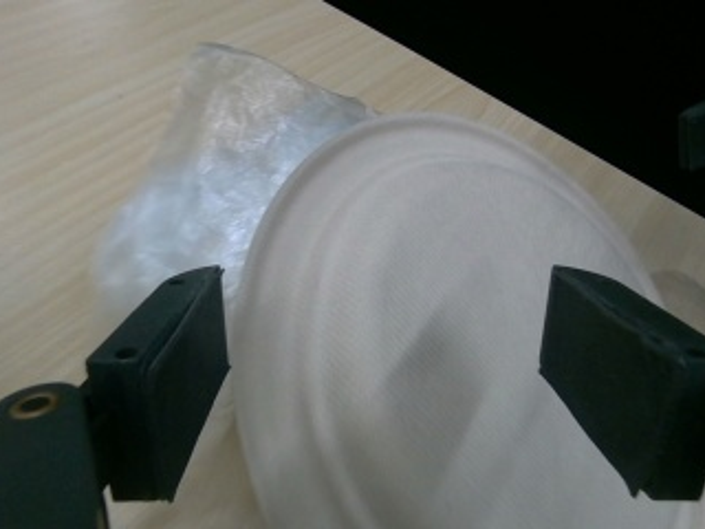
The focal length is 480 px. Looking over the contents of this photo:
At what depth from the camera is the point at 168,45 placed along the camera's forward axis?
0.267 metres

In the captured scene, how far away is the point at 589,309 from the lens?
7.8cm

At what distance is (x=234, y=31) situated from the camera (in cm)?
28.5

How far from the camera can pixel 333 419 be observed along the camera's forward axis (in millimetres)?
98

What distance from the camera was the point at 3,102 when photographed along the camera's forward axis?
0.223m

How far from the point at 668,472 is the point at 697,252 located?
0.725ft

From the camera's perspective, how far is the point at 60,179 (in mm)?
202

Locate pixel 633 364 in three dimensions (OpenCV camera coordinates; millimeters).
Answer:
(40, 14, 68)

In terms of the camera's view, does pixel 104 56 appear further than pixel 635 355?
Yes

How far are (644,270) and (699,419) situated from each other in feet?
0.594

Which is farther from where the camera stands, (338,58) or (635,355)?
(338,58)

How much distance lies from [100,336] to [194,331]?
0.357ft

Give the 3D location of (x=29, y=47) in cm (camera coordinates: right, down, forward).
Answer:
(-17.0, -11.4, 24.8)

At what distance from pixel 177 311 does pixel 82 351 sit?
0.111m

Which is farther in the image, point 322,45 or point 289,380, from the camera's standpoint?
point 322,45

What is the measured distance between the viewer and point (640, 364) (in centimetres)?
6.6

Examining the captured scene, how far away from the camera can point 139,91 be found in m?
0.242

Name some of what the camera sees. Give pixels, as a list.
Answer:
- plate (432,331)
- wrap (214,179)
